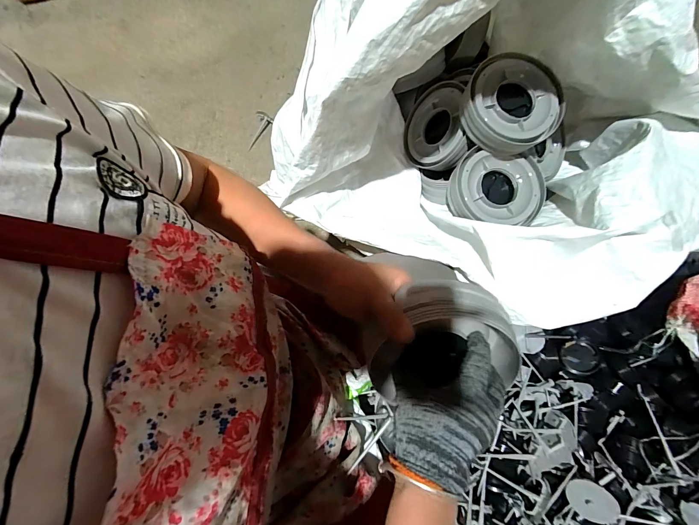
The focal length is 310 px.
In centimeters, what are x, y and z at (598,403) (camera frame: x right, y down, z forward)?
(47.7, 27.0, 58.8)

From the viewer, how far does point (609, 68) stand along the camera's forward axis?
17.24 inches

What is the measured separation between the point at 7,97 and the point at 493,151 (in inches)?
23.12

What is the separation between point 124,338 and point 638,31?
607 millimetres

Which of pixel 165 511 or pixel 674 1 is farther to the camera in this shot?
pixel 674 1

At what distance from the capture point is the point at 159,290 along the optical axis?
194 millimetres

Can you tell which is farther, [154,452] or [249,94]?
[249,94]

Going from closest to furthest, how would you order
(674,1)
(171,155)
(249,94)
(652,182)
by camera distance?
1. (171,155)
2. (674,1)
3. (652,182)
4. (249,94)

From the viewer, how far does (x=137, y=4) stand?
1154 mm

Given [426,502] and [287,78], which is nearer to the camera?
[426,502]

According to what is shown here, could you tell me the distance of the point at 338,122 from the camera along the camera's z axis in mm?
446

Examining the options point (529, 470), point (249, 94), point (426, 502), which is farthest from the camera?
point (249, 94)

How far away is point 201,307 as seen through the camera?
0.760 feet

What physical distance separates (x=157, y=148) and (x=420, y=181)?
0.516 metres

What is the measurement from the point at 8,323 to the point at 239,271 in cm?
15.3

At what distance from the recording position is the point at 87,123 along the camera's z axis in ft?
0.685

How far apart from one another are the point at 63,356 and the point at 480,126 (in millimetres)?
583

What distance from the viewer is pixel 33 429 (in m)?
0.135

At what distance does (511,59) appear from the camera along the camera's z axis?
20.33 inches

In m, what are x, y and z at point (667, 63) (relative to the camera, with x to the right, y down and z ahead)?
(0.401, -0.251, 0.388)

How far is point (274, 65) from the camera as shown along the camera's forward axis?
3.509 ft

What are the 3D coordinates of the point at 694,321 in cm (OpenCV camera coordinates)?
(57.7, 9.8, 51.3)

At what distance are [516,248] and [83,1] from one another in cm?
174.7
